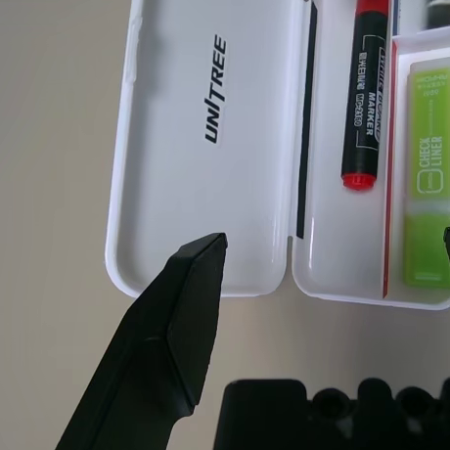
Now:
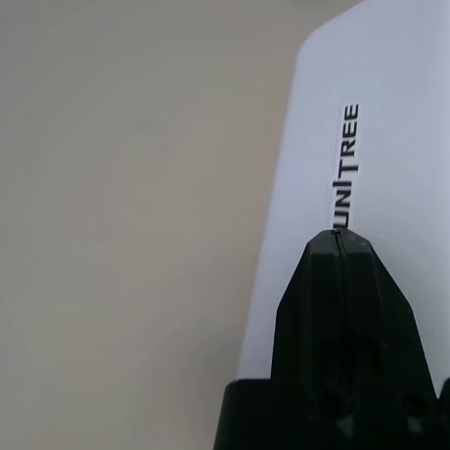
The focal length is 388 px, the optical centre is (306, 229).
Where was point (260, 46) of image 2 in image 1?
out of view
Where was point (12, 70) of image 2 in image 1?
[69, 34]
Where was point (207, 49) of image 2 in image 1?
out of view
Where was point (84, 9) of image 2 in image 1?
out of view
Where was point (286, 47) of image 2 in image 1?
out of view
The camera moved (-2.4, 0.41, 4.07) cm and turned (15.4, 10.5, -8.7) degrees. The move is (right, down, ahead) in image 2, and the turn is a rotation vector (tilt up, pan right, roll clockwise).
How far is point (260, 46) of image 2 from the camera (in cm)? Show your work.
Same point in image 1: out of view, so can't triangulate
Depth by eye: about 23.9 cm
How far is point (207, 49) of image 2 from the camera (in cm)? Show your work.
Same point in image 1: out of view, so can't triangulate
Depth by eye: about 24.5 cm
